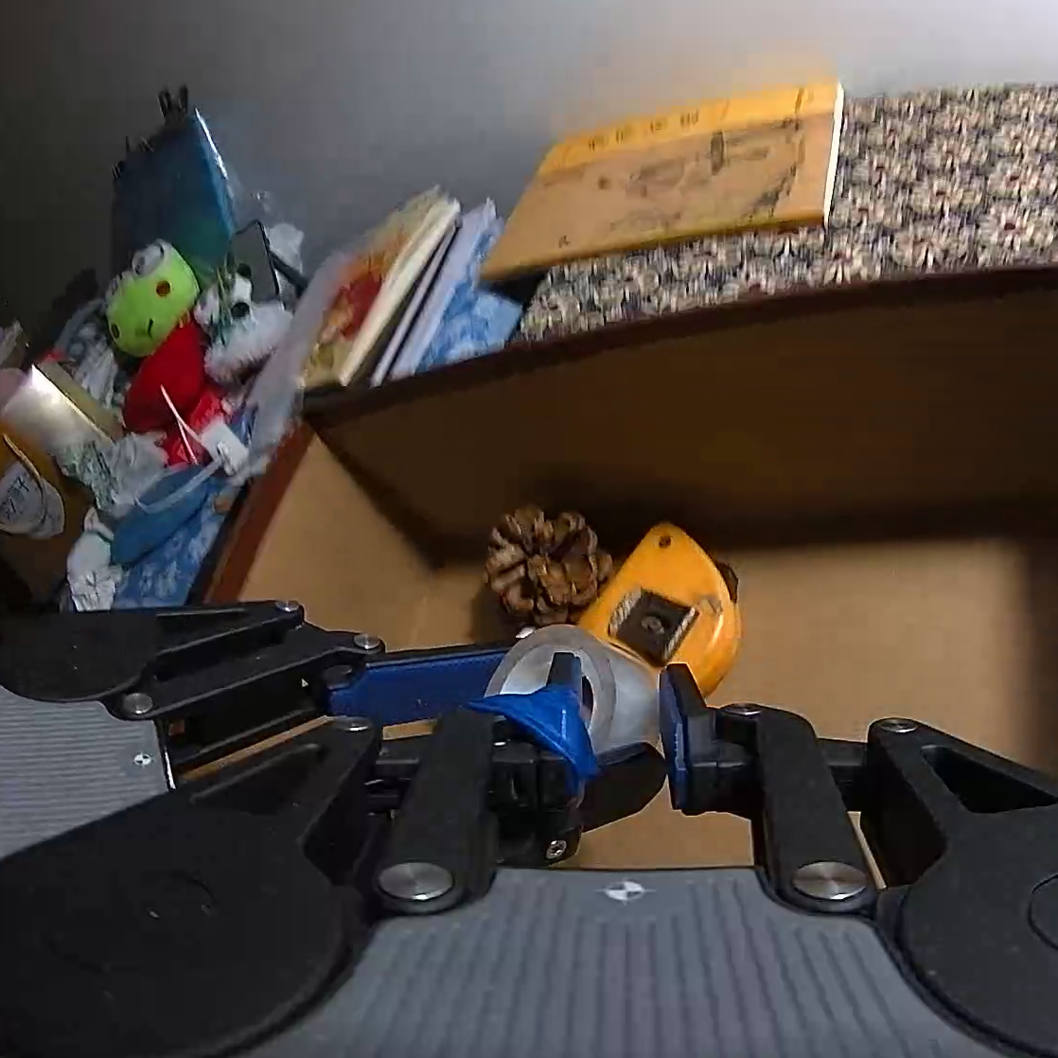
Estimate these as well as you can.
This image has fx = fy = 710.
<question>To be placed on the flowered cloth at (x=1028, y=166), does the pine cone have to go down or up in the frame?</question>
<answer>up</answer>
<question>To get to the pine cone, must the flowered cloth at (x=1028, y=166) move right or left in the picture?</question>
<answer>left</answer>
<question>With the gripper fingers opening to 4 inches, is the pine cone too wide to fit between them? Return a boolean.</question>
<answer>false</answer>
